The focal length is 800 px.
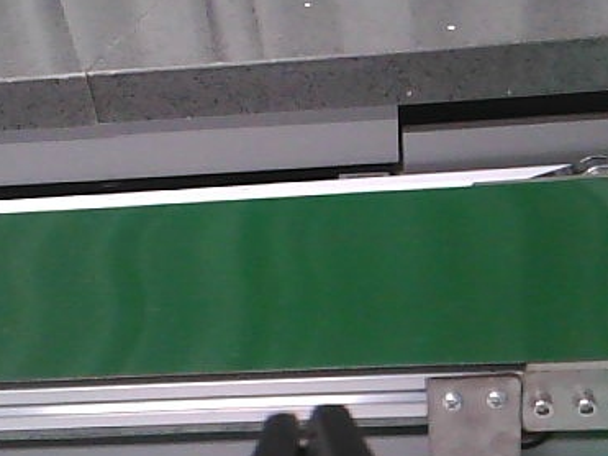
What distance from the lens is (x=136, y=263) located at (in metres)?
0.386

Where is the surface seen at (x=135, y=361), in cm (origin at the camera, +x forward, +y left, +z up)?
(31.8, 6.7, -5.3)

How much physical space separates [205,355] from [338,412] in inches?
8.22

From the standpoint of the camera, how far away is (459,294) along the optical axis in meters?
0.334

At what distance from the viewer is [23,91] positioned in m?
0.585

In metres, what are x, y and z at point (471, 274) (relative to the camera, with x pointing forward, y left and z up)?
(0.346, -0.072, -0.020)

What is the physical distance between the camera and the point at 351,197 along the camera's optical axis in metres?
0.422

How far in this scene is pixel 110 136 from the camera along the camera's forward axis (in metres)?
0.608

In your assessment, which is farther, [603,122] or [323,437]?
[603,122]

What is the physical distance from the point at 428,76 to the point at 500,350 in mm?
305

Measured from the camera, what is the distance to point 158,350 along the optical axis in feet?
1.058

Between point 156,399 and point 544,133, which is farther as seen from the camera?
point 544,133

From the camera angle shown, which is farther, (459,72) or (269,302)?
(459,72)

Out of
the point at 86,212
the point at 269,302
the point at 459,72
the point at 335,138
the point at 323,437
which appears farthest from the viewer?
the point at 335,138

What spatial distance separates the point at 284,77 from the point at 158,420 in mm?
316

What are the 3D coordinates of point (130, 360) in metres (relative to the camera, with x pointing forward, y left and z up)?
(0.319, 0.069, -0.053)

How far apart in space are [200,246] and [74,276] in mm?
61

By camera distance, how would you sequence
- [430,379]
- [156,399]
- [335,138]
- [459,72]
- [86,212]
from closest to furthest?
[430,379] < [156,399] < [86,212] < [459,72] < [335,138]

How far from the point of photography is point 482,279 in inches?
13.48

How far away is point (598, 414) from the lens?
0.938 feet

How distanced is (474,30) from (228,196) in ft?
0.710

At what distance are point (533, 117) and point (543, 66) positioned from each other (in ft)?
0.153

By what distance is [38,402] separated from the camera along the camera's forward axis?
1.040 feet
